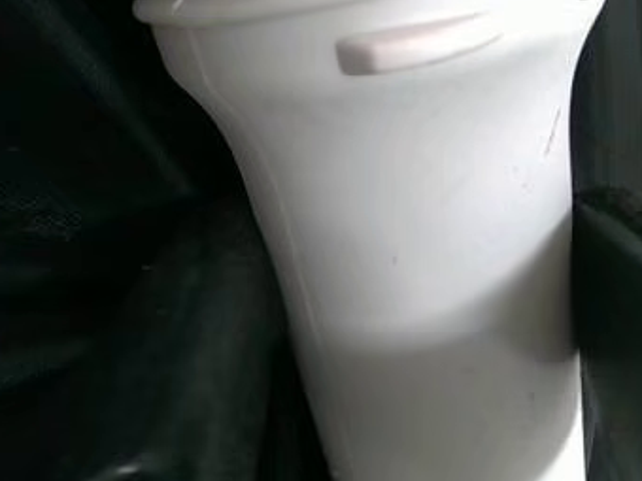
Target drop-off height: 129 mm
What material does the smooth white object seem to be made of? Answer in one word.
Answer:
Plastic
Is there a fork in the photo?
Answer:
No, there is no fork in view.
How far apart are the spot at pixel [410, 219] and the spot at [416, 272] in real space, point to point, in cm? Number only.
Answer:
0.6
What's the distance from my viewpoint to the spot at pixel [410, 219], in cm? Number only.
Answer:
7.5
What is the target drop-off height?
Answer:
129 mm
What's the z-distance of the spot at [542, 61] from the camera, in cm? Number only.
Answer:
6.8
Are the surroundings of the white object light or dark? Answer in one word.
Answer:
Dark
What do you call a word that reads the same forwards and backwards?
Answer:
A word that reads the same in both directions is called a palindrome.
